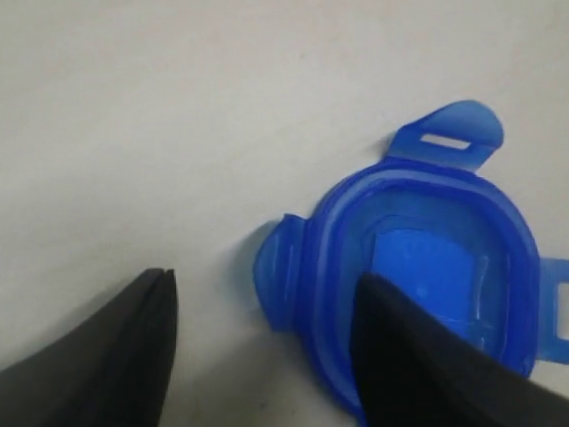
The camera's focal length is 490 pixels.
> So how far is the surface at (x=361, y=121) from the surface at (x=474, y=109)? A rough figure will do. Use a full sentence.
The surface at (x=361, y=121) and the surface at (x=474, y=109) are 4 cm apart.
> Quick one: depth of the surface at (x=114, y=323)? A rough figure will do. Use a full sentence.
The distance from the camera to the surface at (x=114, y=323) is 9 cm.
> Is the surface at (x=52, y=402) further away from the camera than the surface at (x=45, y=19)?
No.
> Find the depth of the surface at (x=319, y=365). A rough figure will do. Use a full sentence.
The camera sees the surface at (x=319, y=365) at a depth of 15 cm.
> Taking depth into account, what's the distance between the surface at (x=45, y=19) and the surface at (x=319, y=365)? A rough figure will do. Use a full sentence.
The actual distance between the surface at (x=45, y=19) and the surface at (x=319, y=365) is close to 13 cm.
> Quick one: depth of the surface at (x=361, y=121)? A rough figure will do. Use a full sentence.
The distance from the camera to the surface at (x=361, y=121) is 16 cm.
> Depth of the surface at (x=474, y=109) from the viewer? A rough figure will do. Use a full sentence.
The surface at (x=474, y=109) lies at roughly 16 cm from the camera.
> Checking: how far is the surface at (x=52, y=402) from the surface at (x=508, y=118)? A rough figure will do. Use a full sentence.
The 3D distance between the surface at (x=52, y=402) and the surface at (x=508, y=118) comes to 17 cm.
